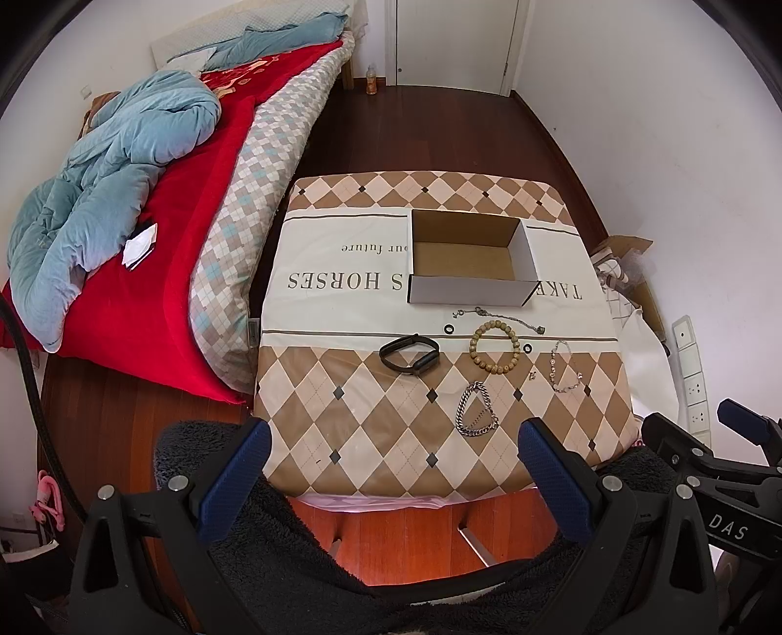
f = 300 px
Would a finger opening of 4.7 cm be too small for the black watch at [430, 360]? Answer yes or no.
yes
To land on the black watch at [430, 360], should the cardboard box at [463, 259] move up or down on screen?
down
